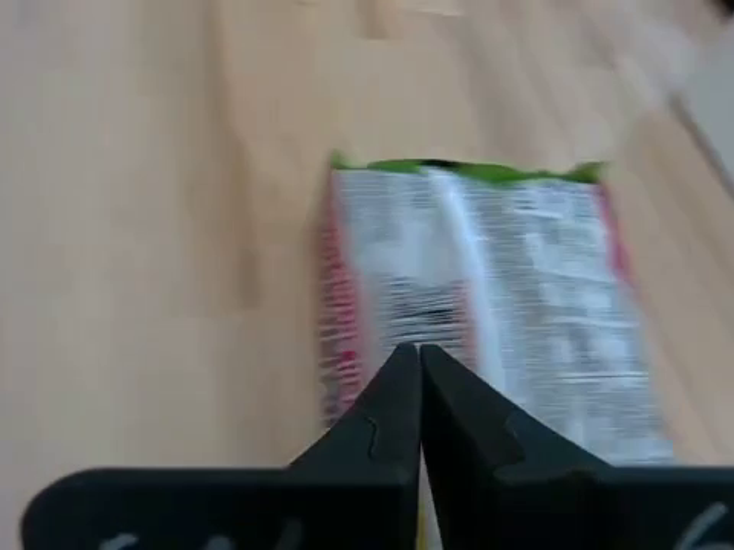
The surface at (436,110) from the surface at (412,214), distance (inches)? 4 inches
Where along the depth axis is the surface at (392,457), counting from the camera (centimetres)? 6 centimetres
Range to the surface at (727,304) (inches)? 9 inches
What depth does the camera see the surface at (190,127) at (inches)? 8 inches
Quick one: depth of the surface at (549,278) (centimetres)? 15 centimetres
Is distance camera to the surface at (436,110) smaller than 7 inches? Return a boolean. false
